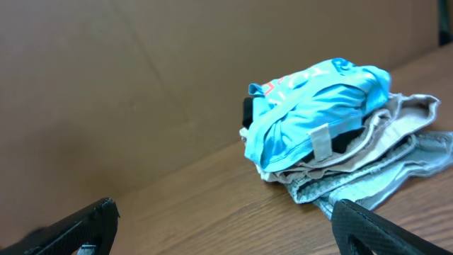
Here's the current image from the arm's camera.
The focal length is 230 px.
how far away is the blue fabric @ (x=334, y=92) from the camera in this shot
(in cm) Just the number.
30.3
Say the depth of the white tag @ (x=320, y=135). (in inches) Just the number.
11.7
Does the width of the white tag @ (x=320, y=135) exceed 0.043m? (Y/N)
N
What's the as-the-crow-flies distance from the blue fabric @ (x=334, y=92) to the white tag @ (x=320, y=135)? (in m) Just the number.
0.061
